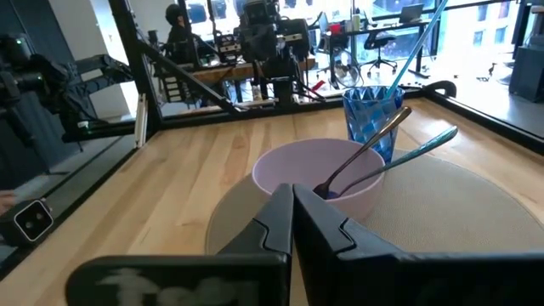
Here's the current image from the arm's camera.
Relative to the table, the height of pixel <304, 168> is 40 millimetres.
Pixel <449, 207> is 0 millimetres above the table.
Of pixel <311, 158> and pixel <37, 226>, pixel <311, 158> is higher.
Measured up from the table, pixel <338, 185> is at 23 millimetres.
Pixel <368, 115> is 91 millimetres above the table.
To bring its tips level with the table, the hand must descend 161 millimetres.
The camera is 223 millimetres above the table.
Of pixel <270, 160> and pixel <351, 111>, pixel <270, 160> is lower.
